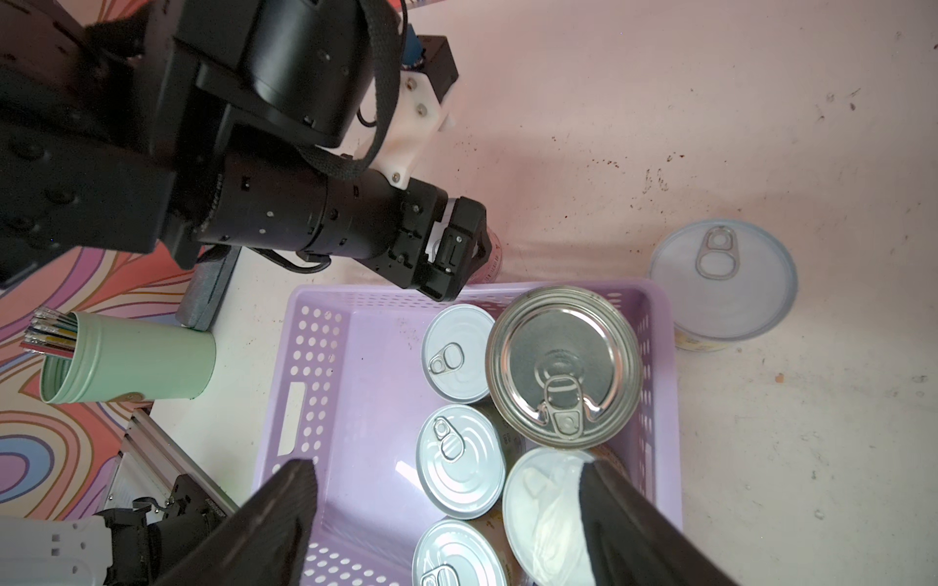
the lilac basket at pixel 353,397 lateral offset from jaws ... 0.120 m to the left
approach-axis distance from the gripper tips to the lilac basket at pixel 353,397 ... 0.233 m
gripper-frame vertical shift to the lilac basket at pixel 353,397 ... 0.191 m down
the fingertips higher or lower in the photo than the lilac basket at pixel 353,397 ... lower
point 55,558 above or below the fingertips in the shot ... below
